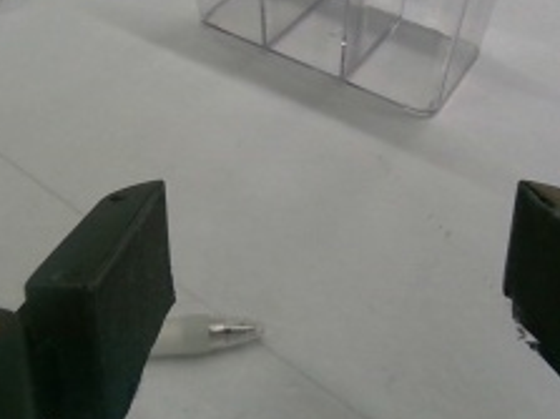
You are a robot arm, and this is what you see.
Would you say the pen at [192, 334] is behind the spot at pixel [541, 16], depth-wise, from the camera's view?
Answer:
no
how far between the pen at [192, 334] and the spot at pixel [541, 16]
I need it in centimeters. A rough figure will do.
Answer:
Close to 23 centimeters.
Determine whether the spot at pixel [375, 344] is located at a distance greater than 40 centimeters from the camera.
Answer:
no
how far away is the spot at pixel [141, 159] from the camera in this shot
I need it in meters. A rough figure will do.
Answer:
0.22 meters from the camera.
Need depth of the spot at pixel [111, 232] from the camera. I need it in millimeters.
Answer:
82 millimeters.
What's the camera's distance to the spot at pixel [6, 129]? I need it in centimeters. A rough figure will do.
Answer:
Around 23 centimeters.
